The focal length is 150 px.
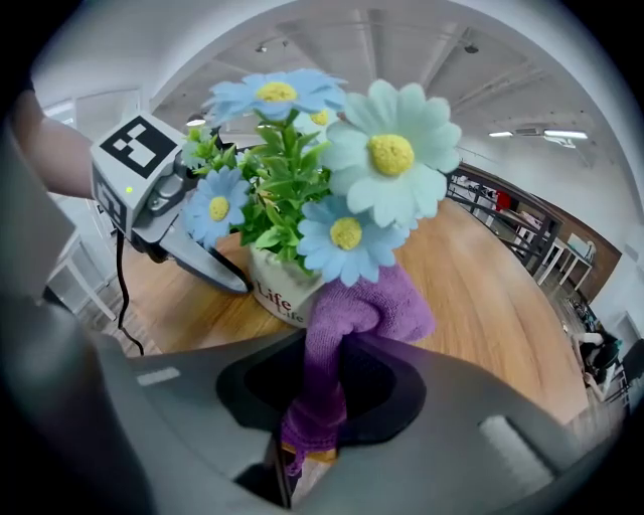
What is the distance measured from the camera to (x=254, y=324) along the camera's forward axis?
14.0cm

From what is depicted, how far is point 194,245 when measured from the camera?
109mm

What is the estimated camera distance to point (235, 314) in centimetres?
14.6

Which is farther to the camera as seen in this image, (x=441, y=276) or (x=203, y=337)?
(x=441, y=276)

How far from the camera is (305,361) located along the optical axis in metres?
0.085

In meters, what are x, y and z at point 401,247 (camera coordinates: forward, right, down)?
(0.266, 0.145, -0.011)

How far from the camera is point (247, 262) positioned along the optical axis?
8.34 inches

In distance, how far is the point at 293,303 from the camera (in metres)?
0.123

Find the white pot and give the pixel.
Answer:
(281, 292)

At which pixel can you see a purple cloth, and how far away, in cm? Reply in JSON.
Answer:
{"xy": [352, 322], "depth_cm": 9.3}

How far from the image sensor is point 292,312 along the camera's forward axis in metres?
0.130

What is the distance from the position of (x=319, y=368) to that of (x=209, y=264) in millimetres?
121

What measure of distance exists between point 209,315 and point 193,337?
3.0cm

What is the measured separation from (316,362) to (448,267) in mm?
267

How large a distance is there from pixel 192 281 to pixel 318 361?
0.208 meters

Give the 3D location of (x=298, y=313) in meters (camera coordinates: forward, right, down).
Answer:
(0.128, -0.023, 0.053)

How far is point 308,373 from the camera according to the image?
85mm

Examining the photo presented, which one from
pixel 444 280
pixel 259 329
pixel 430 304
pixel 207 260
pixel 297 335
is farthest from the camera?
pixel 444 280

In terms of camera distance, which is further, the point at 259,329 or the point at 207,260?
the point at 259,329
